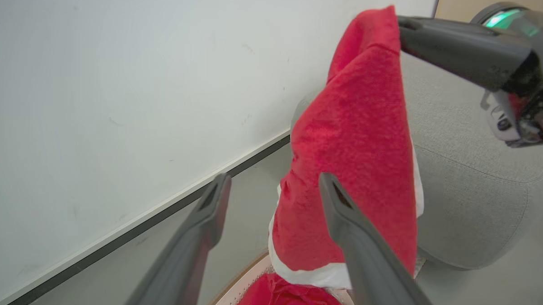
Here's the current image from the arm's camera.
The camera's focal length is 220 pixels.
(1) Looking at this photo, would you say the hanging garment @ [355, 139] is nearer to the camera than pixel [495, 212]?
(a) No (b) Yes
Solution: b
